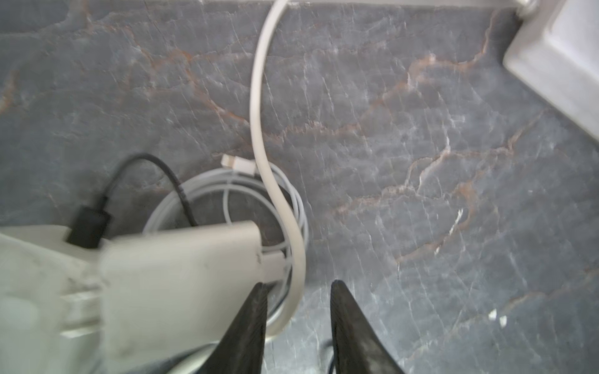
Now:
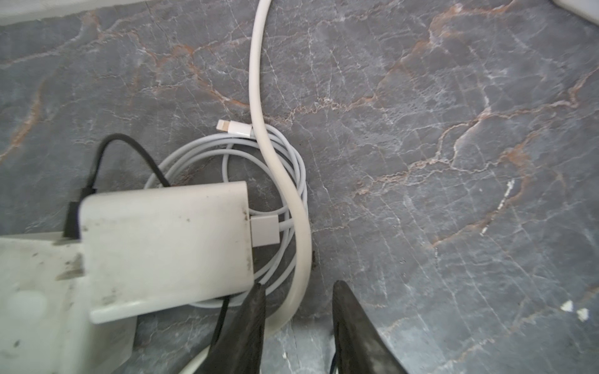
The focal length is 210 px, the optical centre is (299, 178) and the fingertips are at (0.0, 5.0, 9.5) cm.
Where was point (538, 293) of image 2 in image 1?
[473, 303]
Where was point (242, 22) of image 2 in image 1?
[242, 38]
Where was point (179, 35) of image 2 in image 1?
[177, 39]
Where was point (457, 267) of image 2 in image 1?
[414, 279]
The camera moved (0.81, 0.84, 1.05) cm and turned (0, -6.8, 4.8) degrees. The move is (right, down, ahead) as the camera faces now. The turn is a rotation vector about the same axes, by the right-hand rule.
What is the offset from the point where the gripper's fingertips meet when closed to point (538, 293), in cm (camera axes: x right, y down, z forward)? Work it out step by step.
In image 1: (473, 303)
Lens distortion: small
With the camera's turn undone = (473, 303) rotated by (0, 6.8, -4.8) degrees = (532, 300)
Shift in y = 300 − 293 = 7 px, too small to triangulate
Depth by eye ≈ 10.5 cm
Right of the camera ≈ 12.0 cm
Down from the camera ≈ 5.4 cm
Offset = (right, down, depth) − fingertips = (12.0, 5.4, 10.5) − (0.0, 5.0, 9.5) = (12.0, 0.4, 1.0) cm
Would closing now pinch that exact spot? no
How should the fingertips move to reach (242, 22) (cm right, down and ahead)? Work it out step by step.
In image 1: (242, 38)
Lens distortion: small
With the camera's turn undone = (242, 38) rotated by (0, 6.8, -4.8) degrees = (257, 46)
Shift in y = 46 − 22 = 24 px
Pixels from centre = 46 − 178 = -132 px
Depth = (focal length × move down − pixels from centre × move ahead) / shift = (210 × 0.84 − (-132) × 1.05) / 24 = (176.4 − (-138.6)) / 24 = 315 / 24 = 13.1 cm
Right of the camera ≈ -3.5 cm
Down from the camera ≈ -9.1 cm
Offset = (right, down, depth) − fingertips = (-3.5, -9.1, 13.1) − (0.0, 5.0, 9.5) = (-3.5, -14.1, 3.6) cm
Would closing now pinch that exact spot? no
